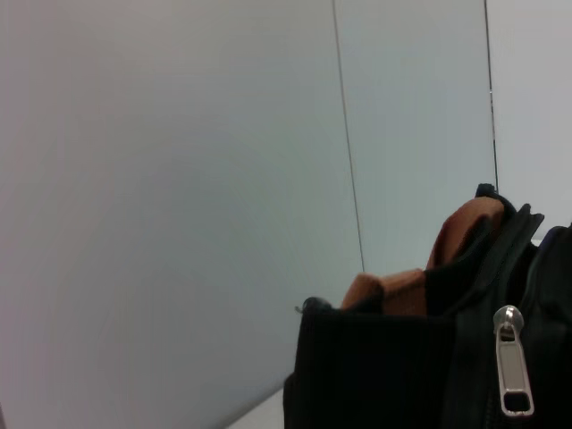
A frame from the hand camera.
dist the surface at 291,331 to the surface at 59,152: 319 mm
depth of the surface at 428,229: 792 mm
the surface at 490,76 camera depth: 879 mm
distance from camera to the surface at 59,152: 423 mm
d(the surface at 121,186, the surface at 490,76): 660 mm
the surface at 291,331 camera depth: 614 mm
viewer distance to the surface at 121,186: 461 mm
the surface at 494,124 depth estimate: 897 mm
